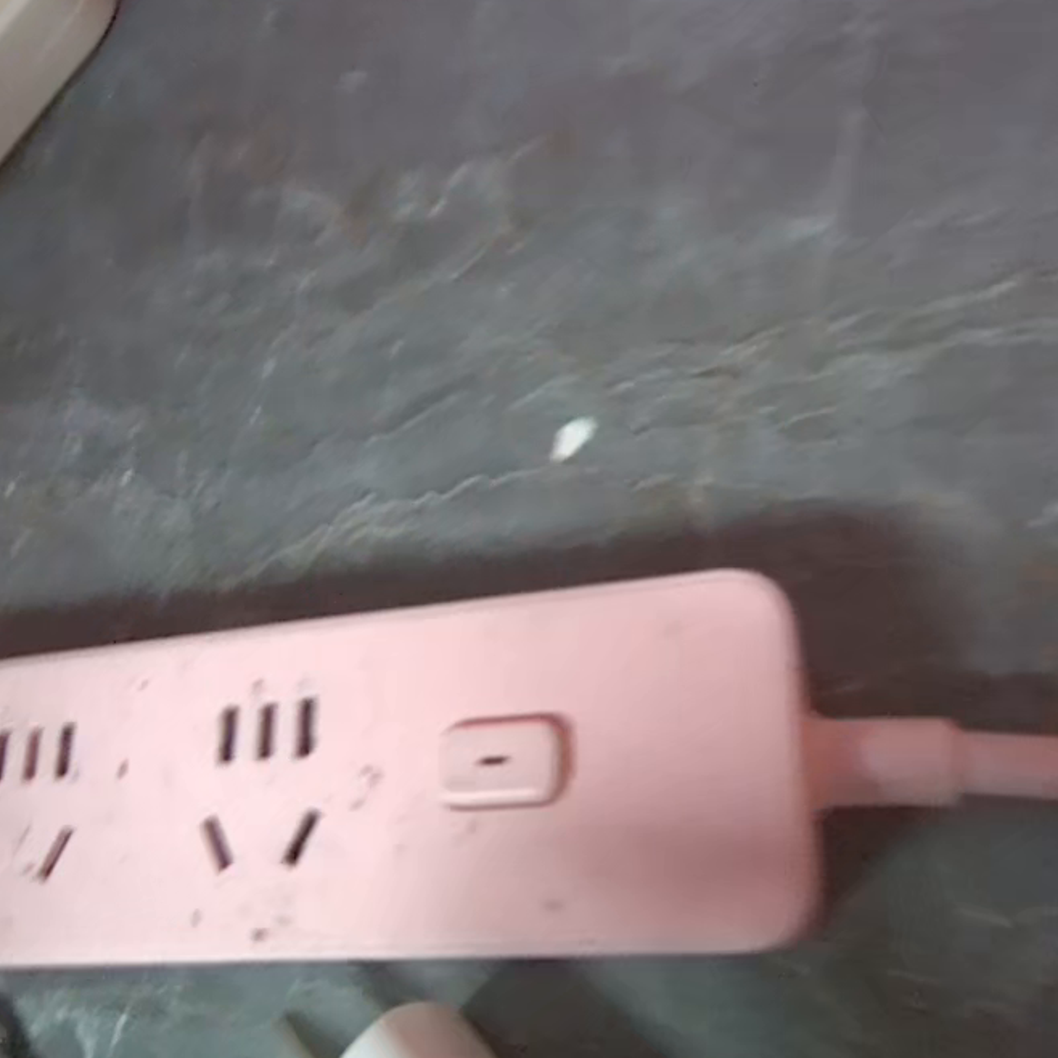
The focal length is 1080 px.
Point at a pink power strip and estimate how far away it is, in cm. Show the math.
Location: (499, 777)
Edges: (159, 643), (175, 962)
Size in pixels = sqrt((175 - 159)^2 + (962 - 643)^2) = 319 px
True size ≈ 4.4 cm
Distance from the camera = focal length * true size / size in pixels = 1080 * 4.4 / 319 = 14.9 cm
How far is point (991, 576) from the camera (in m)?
0.155
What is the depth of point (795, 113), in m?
0.187
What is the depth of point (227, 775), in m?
0.157
